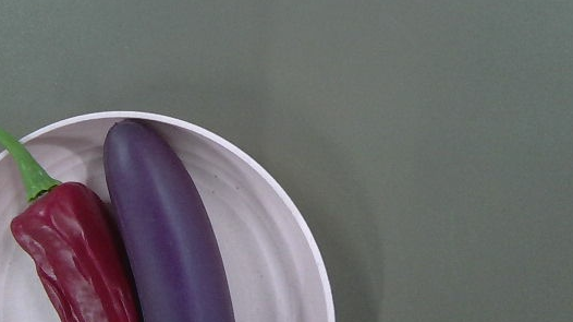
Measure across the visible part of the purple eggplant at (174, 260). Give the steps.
Actual size: about 3.8 cm
Opposite edges: (132, 269), (219, 251)
Size in pixels = sqrt((219 - 132)^2 + (269 - 251)^2) = 89 px
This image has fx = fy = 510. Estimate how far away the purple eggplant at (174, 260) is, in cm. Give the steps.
Distance from the camera = focal length * actual size / size in pixels = 510 * 3.8 / 89 = 21.8 cm
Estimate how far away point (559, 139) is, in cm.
24.0
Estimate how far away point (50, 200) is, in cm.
22.5
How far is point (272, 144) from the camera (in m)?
0.257
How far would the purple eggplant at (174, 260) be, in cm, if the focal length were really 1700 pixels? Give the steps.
Distance from the camera = focal length * actual size / size in pixels = 1700 * 3.8 / 89 = 72.6 cm
